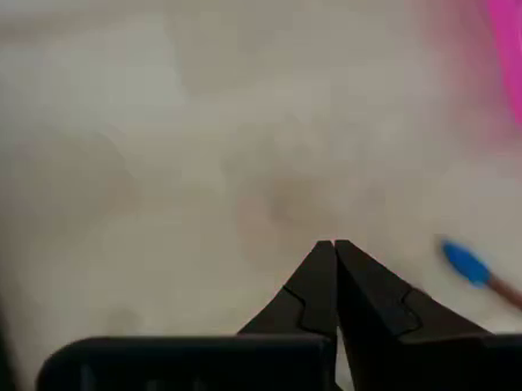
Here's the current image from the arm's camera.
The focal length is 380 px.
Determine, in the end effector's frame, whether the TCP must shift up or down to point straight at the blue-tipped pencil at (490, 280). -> down
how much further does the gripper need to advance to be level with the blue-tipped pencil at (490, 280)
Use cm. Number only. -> 7.6
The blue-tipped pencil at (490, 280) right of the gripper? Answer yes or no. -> Yes
